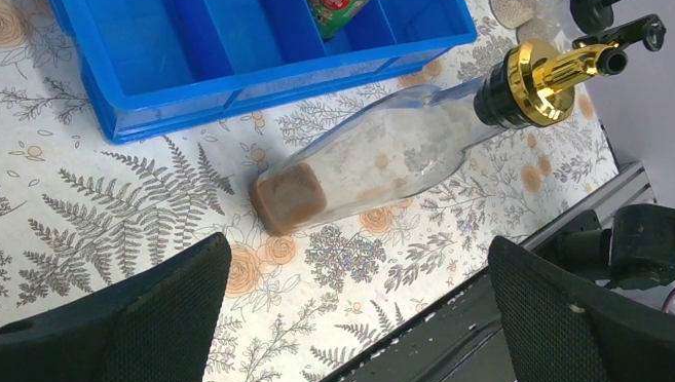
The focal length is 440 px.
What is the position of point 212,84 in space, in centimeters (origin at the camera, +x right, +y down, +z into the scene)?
(-8.0, -6.8, 28.7)

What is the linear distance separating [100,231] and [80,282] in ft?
0.117

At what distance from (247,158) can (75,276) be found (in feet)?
0.492

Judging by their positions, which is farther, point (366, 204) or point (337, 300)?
point (337, 300)

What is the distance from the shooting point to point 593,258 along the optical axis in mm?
501

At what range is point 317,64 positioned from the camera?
1.081 ft

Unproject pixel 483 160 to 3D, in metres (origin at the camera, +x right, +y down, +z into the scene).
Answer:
(0.179, -0.037, 0.529)

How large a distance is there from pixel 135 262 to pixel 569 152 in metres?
0.586

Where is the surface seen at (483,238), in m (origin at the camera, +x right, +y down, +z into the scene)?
(0.169, 0.055, 0.501)

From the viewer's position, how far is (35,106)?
31.2 centimetres

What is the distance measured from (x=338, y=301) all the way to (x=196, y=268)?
289 mm

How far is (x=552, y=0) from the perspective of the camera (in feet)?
1.819

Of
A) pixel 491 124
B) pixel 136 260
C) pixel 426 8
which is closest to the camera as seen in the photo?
pixel 491 124

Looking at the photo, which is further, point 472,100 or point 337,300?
point 337,300

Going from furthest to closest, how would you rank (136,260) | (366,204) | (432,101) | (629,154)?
(629,154)
(136,260)
(366,204)
(432,101)

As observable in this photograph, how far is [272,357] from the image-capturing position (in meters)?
0.356

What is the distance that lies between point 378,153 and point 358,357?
24.1 centimetres

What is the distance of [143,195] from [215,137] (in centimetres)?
7.3

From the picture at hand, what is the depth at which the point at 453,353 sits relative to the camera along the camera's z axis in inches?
17.49

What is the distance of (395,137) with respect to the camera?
0.220 m

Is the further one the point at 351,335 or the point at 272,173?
the point at 351,335

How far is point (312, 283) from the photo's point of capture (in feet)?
1.267

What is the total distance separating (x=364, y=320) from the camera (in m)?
0.404
